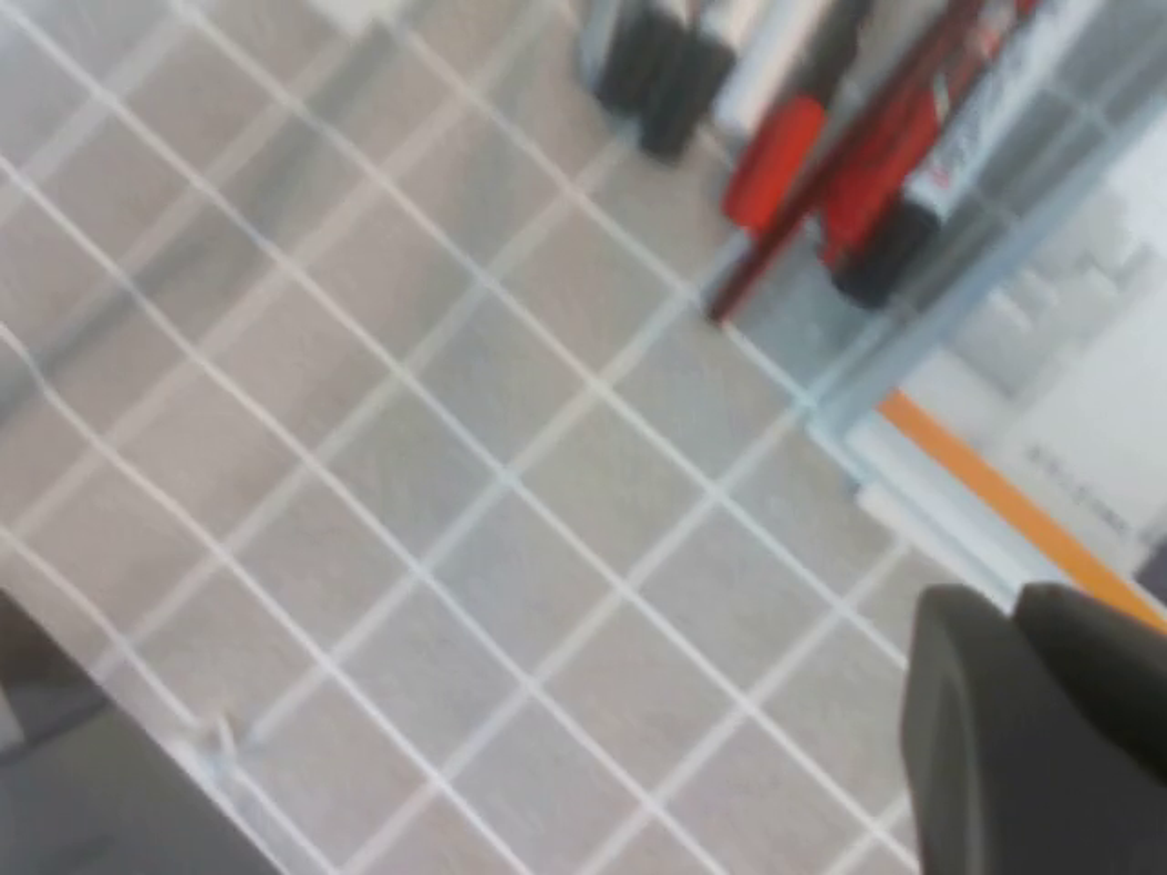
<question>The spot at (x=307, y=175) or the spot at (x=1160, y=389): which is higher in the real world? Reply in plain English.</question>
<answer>It's the spot at (x=1160, y=389).</answer>
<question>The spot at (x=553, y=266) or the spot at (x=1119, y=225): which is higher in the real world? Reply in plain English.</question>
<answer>It's the spot at (x=1119, y=225).</answer>
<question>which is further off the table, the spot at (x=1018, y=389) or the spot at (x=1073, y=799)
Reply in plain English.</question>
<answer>It's the spot at (x=1073, y=799).</answer>
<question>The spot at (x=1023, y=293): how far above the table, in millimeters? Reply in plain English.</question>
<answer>Its height is 37 millimeters.</answer>
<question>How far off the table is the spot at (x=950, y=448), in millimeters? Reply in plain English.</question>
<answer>Its height is 37 millimeters.</answer>
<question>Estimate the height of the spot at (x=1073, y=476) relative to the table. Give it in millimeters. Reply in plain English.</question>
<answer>Its height is 37 millimeters.</answer>
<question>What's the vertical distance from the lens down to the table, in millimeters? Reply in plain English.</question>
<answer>The camera is at 320 millimeters.</answer>
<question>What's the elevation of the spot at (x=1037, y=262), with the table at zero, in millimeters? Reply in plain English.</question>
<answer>Its height is 37 millimeters.</answer>
